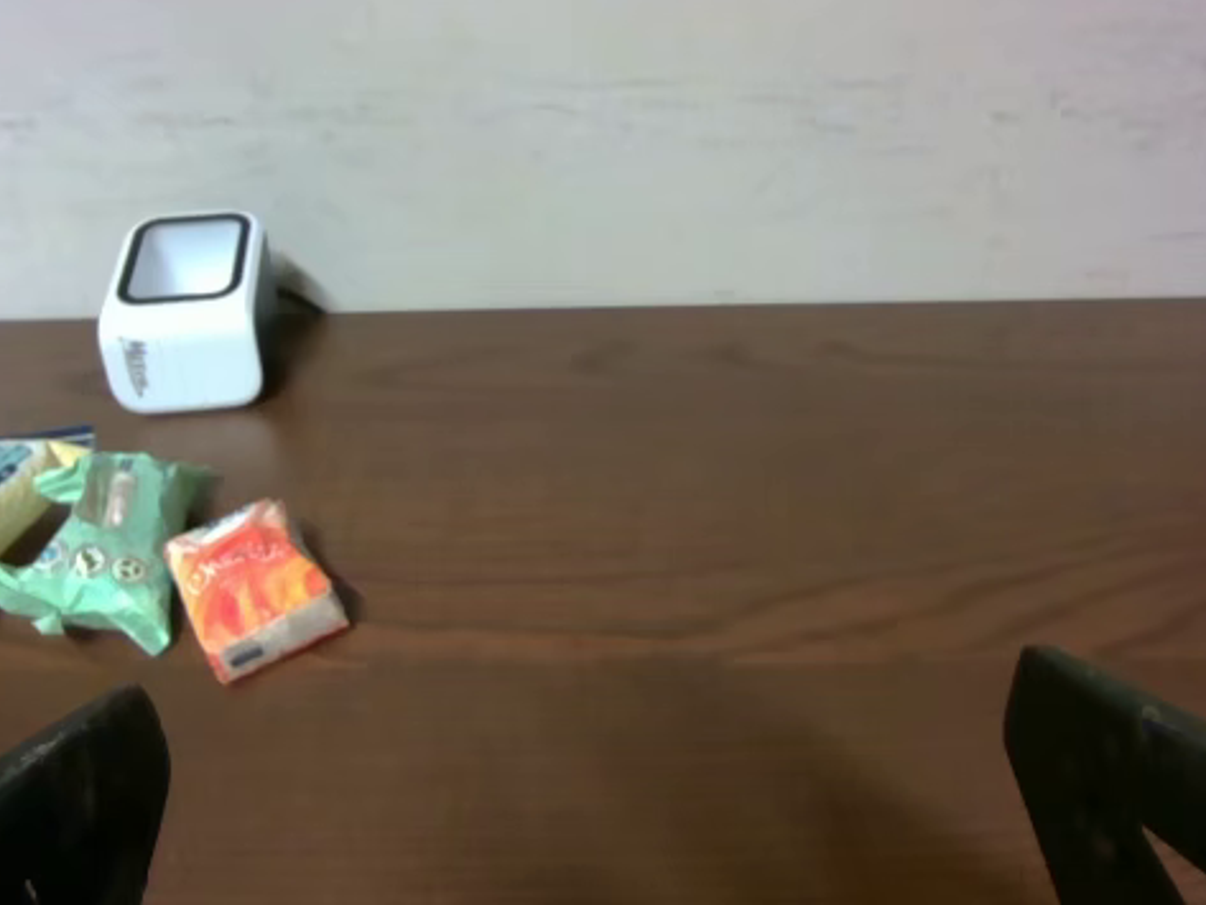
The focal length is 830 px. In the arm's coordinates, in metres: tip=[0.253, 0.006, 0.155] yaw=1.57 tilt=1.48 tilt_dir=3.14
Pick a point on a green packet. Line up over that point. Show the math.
Green packet: pixel (93, 585)
Going straight down, the gripper lands: below the picture
Offset right in the picture ≈ -0.189 m
Offset up in the picture ≈ 0.189 m
Picture right, in the arm's axes = (cos(yaw), sin(yaw)) = (cos(1.57), sin(1.57)) = (0.001, 1.000)
Picture up, in the arm's axes = (-sin(yaw), cos(yaw)) = (-1.000, 0.001)
Move = offset right × picture right + offset up × picture up = -0.189 × (0.001, 1.000) + 0.189 × (-1.000, 0.001) = (-0.189, -0.189) m
Target = tip + move = (0.253, 0.006) + (-0.189, -0.189) = (0.064, -0.183) m
Distance to move = √((-0.189)² + (-0.189)²) = 0.267 m
Lined up before the move (within 0.02 m)? 0.267 ≥ 0.02, so no
